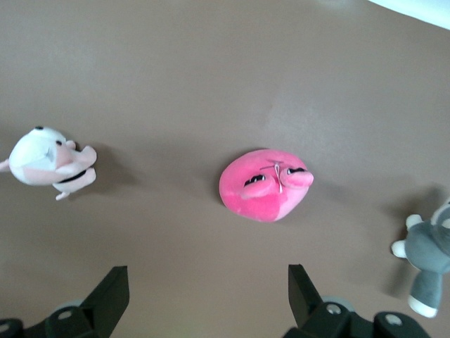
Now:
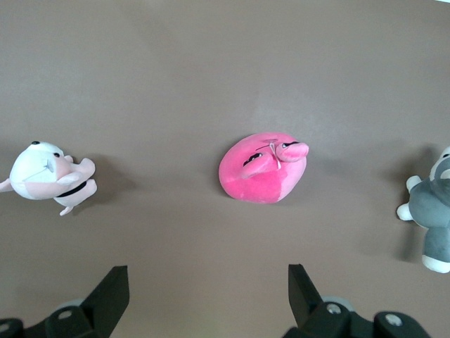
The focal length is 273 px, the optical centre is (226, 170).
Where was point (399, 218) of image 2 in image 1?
[392, 253]
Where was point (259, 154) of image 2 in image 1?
[262, 176]
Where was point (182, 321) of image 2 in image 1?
[162, 318]
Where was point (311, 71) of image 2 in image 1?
[329, 92]
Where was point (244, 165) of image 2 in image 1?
[245, 185]
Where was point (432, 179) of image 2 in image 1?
[433, 224]
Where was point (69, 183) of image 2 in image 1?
[67, 173]
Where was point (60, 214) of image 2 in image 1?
[56, 198]
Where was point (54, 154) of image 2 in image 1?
[56, 142]
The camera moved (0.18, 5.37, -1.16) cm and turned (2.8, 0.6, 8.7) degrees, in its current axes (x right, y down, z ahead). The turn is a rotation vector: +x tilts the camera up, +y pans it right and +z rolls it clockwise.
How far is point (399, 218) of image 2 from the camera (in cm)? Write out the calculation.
Match in image 1: (392, 253)
Lens distortion: small
Without the rotation = (392, 253) rotated by (-2.8, -0.6, -8.7) degrees = (402, 241)
Disparity in y = 241 − 218 = 23 px
Pixels from centre = 241 − 170 = 71 px
Depth = (focal length × move down − pixels from centre × move ahead) / disparity = (273 × 5.37 − 71 × (-1.16)) / 23 = (1466.01 − (-82.36)) / 23 = 1548.37 / 23 = 67.3 cm
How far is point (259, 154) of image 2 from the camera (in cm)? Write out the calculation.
Match in image 1: (262, 176)
Lens distortion: small
Without the rotation = (262, 176) rotated by (-2.8, -0.6, -8.7) degrees = (261, 184)
Disparity in y = 184 − 154 = 30 px
Pixels from centre = 184 − 170 = 14 px
Depth = (focal length × move down − pixels from centre × move ahead) / disparity = (273 × 5.37 − 14 × (-1.16)) / 30 = (1466.01 − (-16.24)) / 30 = 1482.25 / 30 = 49.4 cm
